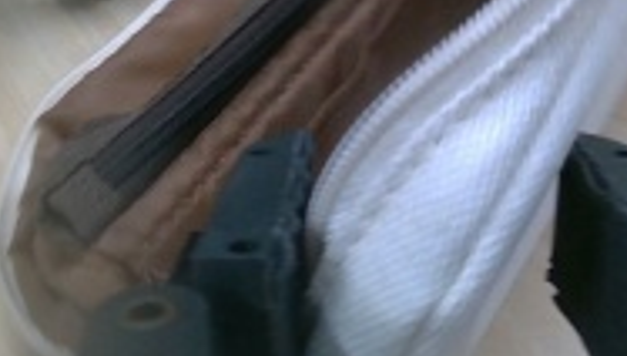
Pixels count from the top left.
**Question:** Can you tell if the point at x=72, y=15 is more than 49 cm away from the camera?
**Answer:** no

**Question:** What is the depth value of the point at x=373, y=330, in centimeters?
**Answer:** 8.6 cm

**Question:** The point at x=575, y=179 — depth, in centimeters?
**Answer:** 9.1 cm

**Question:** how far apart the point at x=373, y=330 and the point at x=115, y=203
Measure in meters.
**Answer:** 0.059 m

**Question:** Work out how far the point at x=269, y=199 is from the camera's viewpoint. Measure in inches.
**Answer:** 3.4 in

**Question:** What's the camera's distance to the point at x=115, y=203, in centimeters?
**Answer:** 12.7 cm

